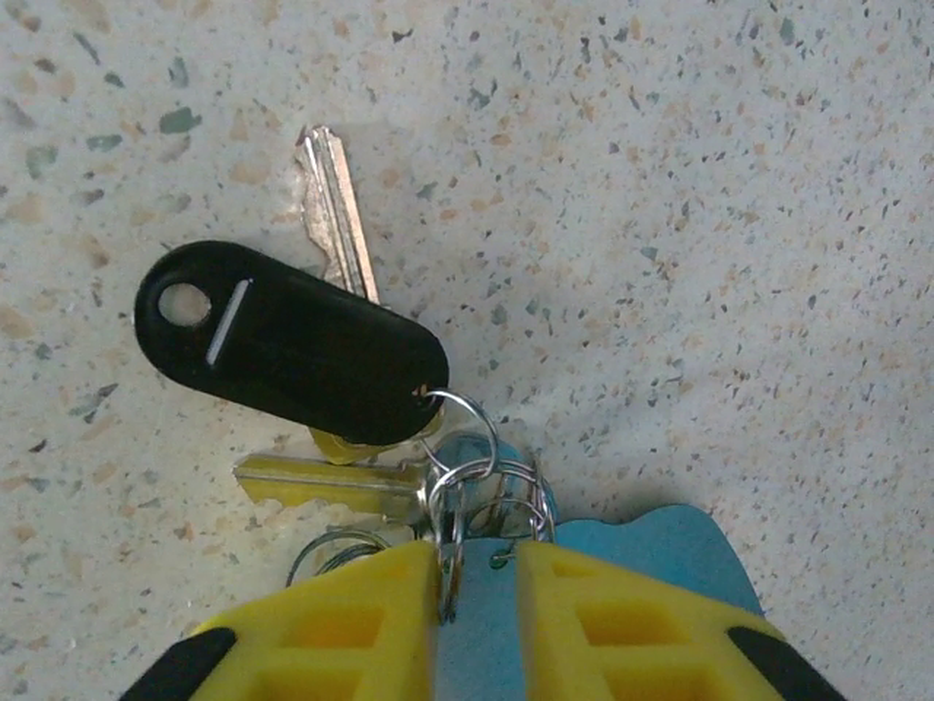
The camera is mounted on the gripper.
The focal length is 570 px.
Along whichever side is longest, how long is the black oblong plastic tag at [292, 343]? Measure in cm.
4.2 centimetres.

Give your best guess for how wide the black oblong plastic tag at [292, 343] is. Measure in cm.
2.1 centimetres.

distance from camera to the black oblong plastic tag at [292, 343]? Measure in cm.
8.3 centimetres.

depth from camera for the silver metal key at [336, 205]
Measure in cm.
8.7 centimetres.

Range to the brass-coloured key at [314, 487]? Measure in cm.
9.6 centimetres.

